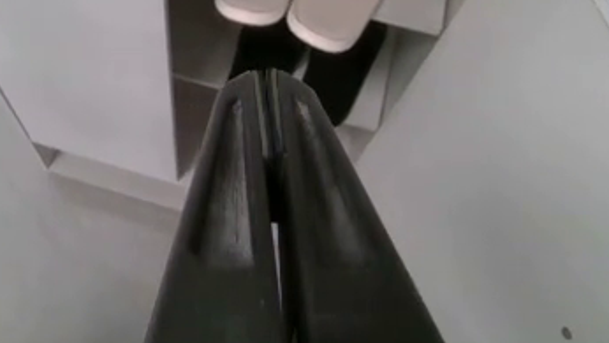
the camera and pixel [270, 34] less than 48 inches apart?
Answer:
yes
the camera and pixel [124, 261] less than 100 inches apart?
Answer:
yes
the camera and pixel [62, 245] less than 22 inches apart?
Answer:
no
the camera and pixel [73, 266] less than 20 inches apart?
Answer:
no
